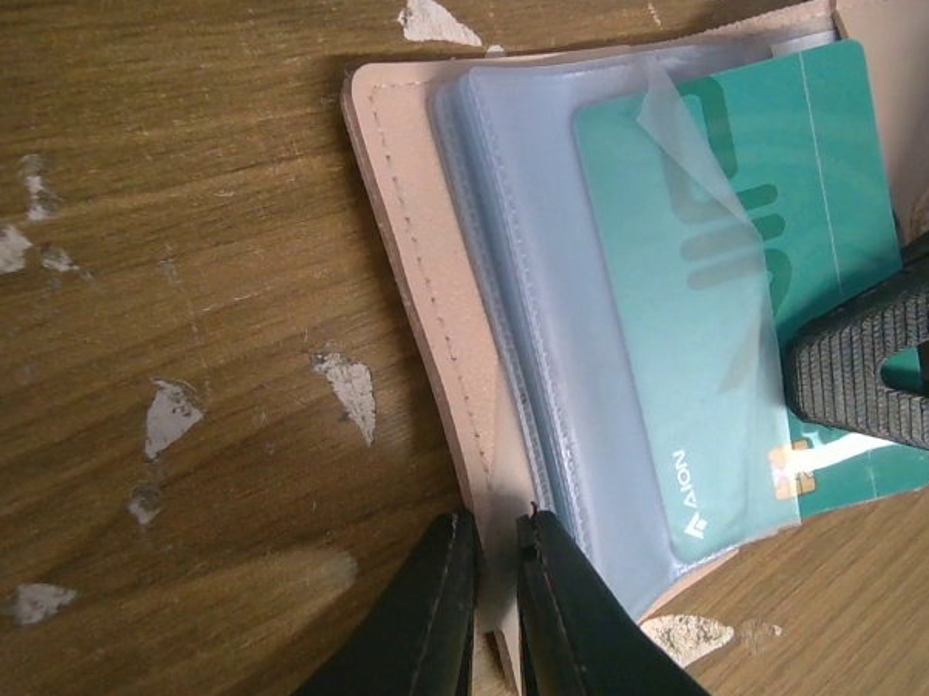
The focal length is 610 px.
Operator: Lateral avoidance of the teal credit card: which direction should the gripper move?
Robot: left
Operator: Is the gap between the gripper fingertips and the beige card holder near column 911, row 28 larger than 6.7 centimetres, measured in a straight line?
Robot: yes
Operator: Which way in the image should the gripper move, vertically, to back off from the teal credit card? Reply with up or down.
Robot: down
